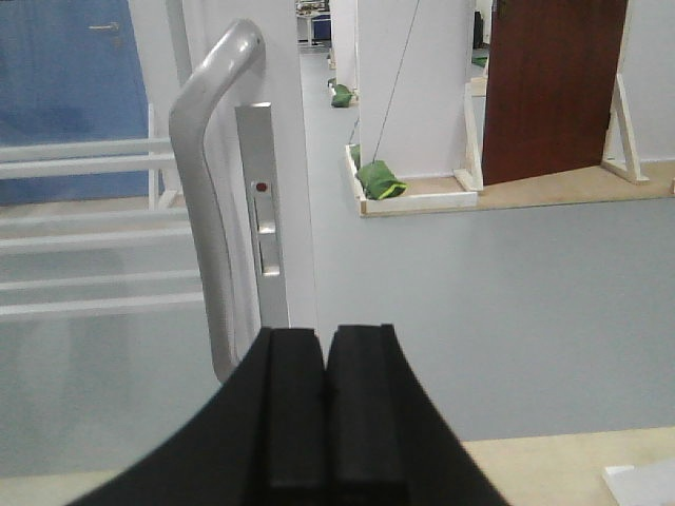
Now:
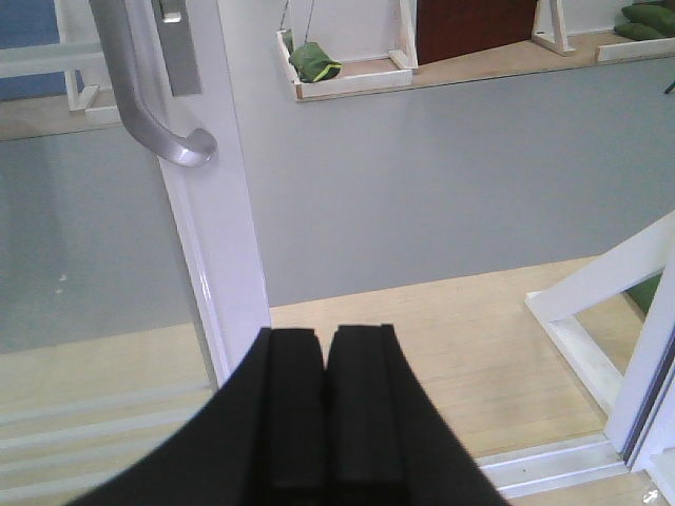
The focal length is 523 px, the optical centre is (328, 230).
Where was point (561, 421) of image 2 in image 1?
out of view
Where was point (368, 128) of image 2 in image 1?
[431, 249]
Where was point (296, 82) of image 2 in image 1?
[362, 198]
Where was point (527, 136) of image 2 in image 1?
[600, 272]
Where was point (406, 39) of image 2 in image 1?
[472, 159]
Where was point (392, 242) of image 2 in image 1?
[455, 385]
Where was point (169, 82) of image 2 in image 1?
[260, 321]
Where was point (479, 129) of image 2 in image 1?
[547, 259]
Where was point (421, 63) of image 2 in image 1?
[486, 184]
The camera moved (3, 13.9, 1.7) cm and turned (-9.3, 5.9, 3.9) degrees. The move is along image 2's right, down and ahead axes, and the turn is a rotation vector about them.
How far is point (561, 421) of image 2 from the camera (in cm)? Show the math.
In image 1: out of view, so can't triangulate
Estimated depth: about 106.9 cm
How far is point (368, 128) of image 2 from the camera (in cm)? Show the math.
In image 1: (431, 249)
Lens distortion: small
Corrected for the turn = (431, 249) rotated by (9.3, -5.9, -3.9) degrees = (375, 159)
Parallax in y = 159 - 128 = 31 px
Pixels from centre = 159 - 230 = -71 px
Depth = (focal length * move down - pixels from centre * move ahead) / parallax = (523 * 13.9 - (-71) * 1.7) / 31 = (7269.7 - (-120.7)) / 31 = 7390.4 / 31 = 238.4 cm
